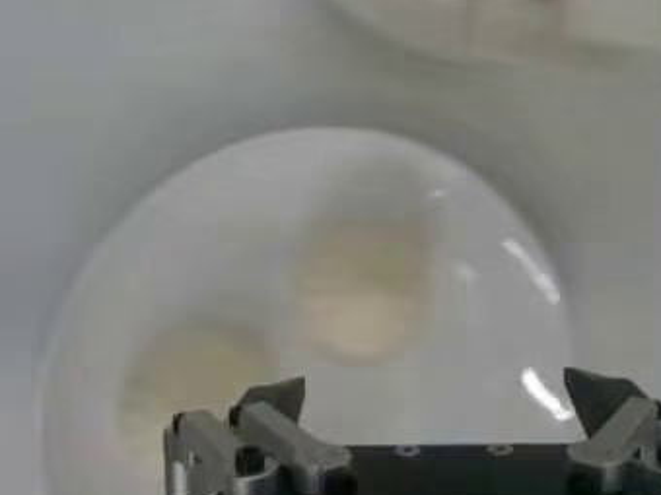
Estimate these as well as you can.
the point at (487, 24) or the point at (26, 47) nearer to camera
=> point at (487, 24)
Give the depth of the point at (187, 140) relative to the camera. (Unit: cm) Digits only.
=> 38.1
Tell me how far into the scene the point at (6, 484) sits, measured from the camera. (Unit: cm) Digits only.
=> 36.3
